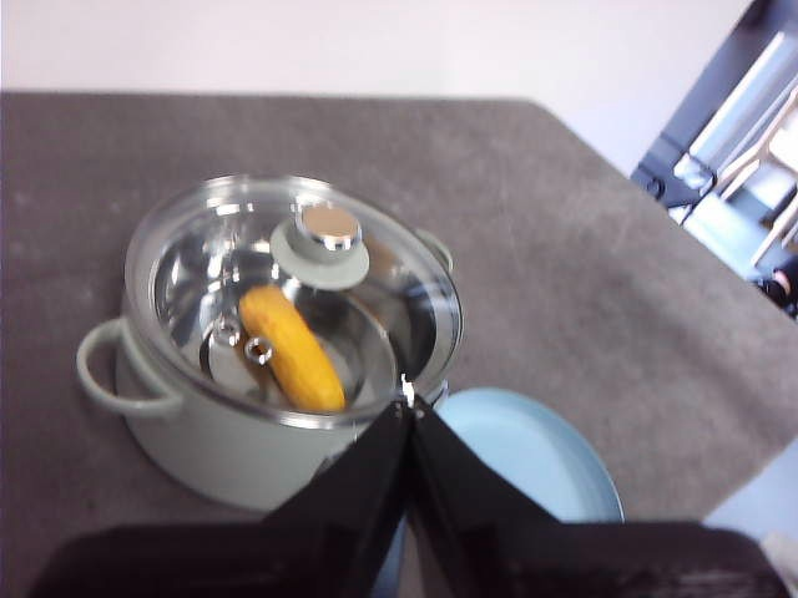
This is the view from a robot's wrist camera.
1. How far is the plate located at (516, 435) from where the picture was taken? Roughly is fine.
547 millimetres
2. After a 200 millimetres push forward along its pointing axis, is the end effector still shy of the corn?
Yes
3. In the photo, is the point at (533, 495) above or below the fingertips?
Below
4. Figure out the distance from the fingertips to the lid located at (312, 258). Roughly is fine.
256 millimetres
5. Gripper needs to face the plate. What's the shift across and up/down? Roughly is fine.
104 millimetres to the right, 242 millimetres down
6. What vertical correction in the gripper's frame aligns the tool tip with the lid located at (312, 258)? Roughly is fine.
34 millimetres down
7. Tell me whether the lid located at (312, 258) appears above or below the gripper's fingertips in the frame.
Above
